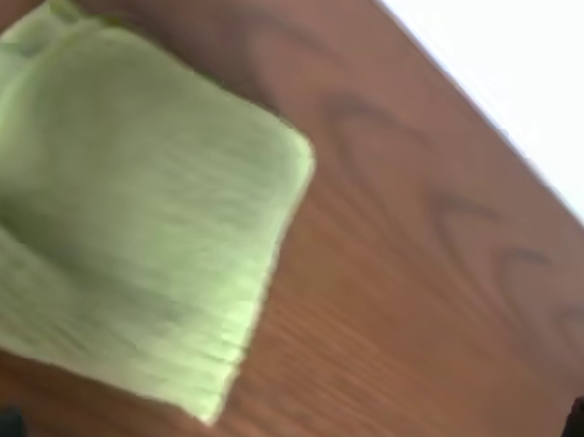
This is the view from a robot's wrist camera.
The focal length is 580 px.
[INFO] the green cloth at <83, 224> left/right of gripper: Left
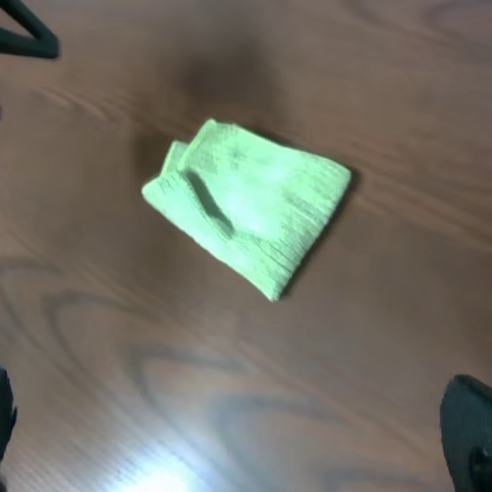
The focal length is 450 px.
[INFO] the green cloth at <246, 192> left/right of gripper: Right
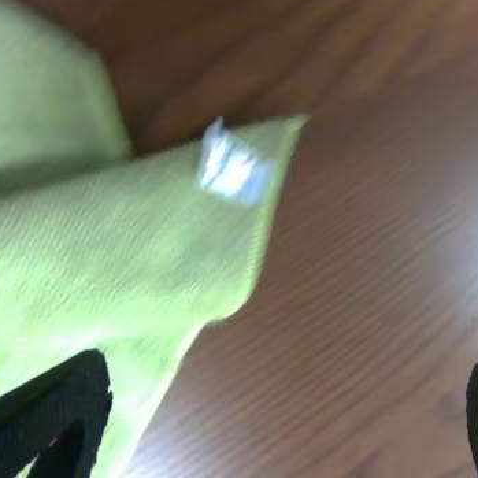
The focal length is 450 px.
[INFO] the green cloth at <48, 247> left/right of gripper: Left
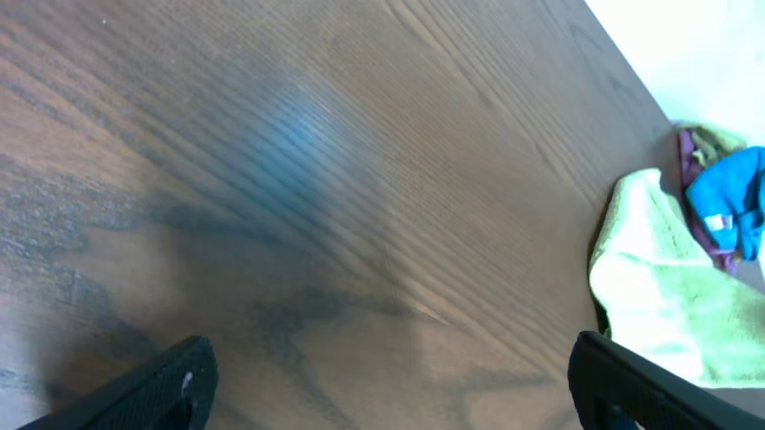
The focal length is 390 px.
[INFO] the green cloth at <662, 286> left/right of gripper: Right
